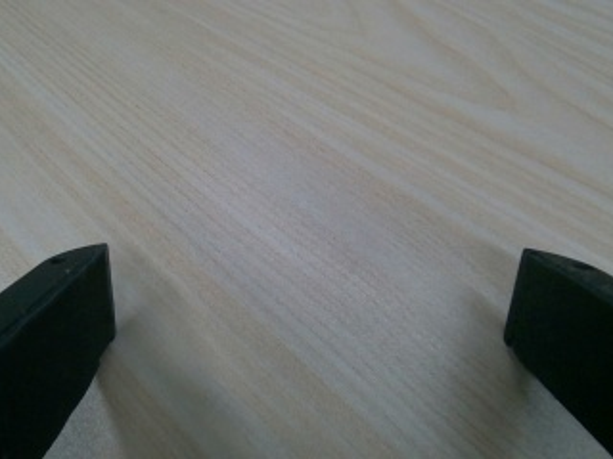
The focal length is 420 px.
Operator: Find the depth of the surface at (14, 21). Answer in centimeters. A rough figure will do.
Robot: 14
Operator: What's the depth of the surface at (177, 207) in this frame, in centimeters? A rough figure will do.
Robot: 11
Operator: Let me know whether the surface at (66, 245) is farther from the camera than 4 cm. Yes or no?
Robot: Yes
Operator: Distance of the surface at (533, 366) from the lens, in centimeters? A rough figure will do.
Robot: 9
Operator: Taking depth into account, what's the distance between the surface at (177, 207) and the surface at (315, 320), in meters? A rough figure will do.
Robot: 0.05
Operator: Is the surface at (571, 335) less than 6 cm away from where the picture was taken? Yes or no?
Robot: No
